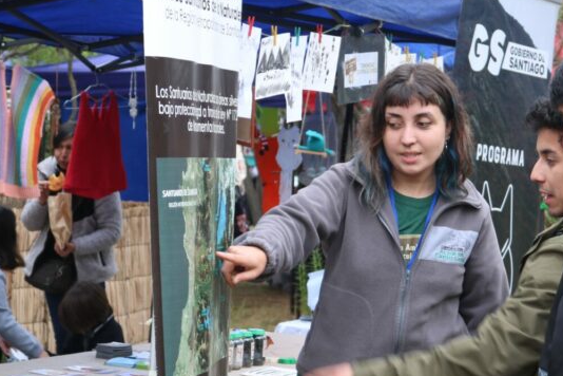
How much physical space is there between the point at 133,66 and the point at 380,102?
4.75 metres

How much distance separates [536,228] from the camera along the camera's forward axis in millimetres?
5355

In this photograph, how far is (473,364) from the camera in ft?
7.75

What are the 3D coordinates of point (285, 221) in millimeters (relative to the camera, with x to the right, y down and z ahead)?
(9, 81, 2897)

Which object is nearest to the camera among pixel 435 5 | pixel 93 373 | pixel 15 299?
pixel 93 373

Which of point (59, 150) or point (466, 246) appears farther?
point (59, 150)

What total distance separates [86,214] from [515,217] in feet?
9.34

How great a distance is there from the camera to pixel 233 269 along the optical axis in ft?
8.73

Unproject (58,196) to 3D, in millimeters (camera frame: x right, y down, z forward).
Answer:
(-1259, 53, 6880)

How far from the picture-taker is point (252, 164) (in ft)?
41.8

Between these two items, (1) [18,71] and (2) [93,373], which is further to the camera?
(1) [18,71]

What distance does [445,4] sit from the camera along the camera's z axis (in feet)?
17.0

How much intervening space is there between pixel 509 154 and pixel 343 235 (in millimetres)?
2211

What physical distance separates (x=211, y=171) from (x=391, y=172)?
1.70 feet

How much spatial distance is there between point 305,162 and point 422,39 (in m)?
2.50

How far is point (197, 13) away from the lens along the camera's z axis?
2.79 m

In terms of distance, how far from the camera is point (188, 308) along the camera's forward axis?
2.76 metres

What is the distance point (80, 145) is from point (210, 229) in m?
3.90

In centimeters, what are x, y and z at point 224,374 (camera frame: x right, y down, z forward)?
(-15, 50, 322)

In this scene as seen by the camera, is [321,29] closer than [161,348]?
No

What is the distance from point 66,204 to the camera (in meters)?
6.90

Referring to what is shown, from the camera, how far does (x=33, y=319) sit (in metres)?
8.74

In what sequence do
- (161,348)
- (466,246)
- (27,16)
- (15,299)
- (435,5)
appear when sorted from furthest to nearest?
(15,299)
(27,16)
(435,5)
(466,246)
(161,348)
